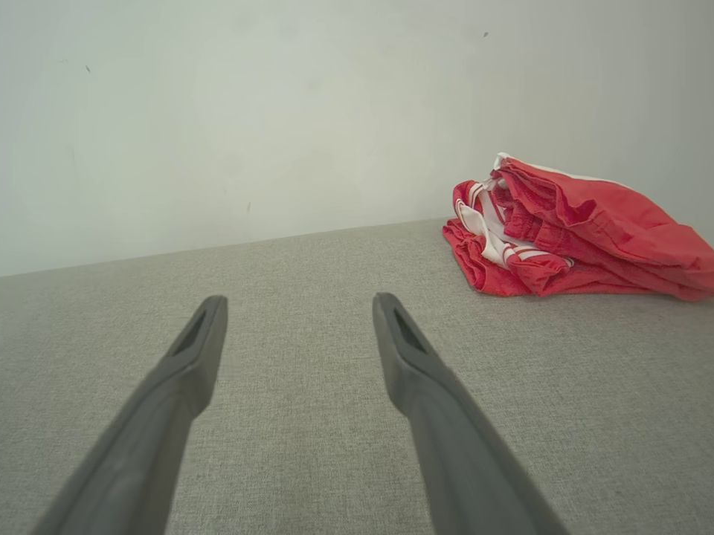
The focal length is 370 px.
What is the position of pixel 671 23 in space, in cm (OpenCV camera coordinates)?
(42.9, -33.3, 54.3)

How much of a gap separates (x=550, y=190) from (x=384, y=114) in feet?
1.048

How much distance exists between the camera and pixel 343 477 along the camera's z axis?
19.2 cm

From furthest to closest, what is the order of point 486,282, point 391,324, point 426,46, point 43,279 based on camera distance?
point 426,46 > point 43,279 > point 486,282 > point 391,324

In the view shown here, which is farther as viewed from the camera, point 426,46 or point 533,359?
point 426,46

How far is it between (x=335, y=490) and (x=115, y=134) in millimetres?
610

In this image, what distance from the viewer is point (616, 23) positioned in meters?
0.540

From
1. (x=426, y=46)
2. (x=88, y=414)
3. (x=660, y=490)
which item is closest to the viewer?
(x=660, y=490)

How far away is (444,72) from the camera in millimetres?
554

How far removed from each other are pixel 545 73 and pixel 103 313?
64.9cm

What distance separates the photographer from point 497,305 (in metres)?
0.309

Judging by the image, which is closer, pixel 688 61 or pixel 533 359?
pixel 533 359

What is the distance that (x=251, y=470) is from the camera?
7.65 inches

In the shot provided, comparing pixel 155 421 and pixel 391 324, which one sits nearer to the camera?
pixel 155 421

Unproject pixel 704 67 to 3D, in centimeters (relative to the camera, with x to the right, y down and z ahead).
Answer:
(49.7, -28.6, 57.0)

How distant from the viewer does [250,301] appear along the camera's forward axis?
332mm

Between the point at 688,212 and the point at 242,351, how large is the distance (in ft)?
2.537

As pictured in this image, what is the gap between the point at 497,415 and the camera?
0.727ft

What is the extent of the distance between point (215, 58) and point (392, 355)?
57.2 cm

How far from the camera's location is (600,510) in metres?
0.176

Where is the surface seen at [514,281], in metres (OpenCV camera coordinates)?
(0.129, 0.012, 0.317)

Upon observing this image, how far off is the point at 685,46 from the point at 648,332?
51.9 centimetres

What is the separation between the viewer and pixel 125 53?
1.647ft
